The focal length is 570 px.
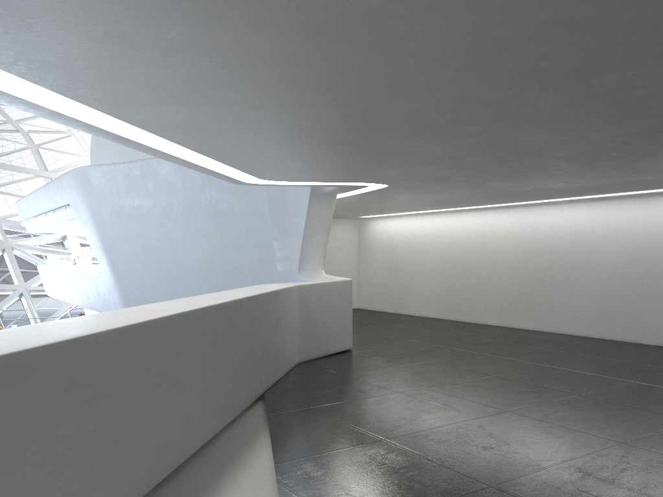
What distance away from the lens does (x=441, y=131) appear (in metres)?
7.37

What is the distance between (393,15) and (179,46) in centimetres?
157

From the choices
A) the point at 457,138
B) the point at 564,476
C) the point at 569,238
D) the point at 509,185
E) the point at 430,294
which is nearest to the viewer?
the point at 564,476

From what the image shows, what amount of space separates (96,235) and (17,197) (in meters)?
30.8

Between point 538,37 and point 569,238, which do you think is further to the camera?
point 569,238

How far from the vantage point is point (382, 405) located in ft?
28.8

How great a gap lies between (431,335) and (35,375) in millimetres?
13426

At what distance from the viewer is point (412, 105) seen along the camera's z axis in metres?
6.00

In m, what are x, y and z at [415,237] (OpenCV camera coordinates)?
(3.20, -0.43, 21.75)

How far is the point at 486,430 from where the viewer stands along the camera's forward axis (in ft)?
24.7

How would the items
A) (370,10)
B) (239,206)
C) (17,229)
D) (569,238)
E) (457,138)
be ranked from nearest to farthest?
(370,10) → (457,138) → (569,238) → (239,206) → (17,229)

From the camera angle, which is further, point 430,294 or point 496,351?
point 430,294

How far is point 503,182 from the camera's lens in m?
12.4

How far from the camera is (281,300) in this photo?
1080cm

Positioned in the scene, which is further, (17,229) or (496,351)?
(17,229)

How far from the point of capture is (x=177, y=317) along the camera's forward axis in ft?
20.6

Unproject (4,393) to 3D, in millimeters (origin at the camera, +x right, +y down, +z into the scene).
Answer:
(-2105, 937, 3700)

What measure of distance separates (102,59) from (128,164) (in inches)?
702

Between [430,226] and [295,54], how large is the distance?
17.2 meters

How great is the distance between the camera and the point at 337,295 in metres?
13.4

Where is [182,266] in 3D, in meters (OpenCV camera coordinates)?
(-5.15, 0.64, 19.80)

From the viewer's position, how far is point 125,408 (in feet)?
17.0

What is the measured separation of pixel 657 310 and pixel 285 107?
12.7 metres
